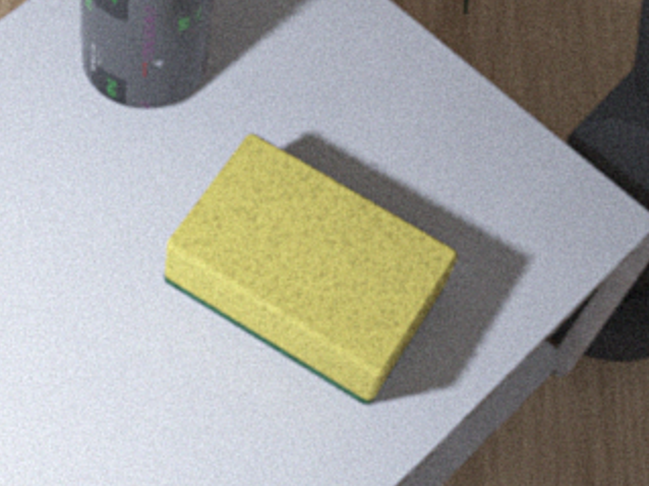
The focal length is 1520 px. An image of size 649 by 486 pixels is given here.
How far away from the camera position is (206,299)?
2.241 ft

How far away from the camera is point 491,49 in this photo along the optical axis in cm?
100.1

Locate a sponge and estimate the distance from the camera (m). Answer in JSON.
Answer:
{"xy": [308, 267], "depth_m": 0.665}

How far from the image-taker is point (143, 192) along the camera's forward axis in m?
0.71

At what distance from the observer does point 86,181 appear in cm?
71.3
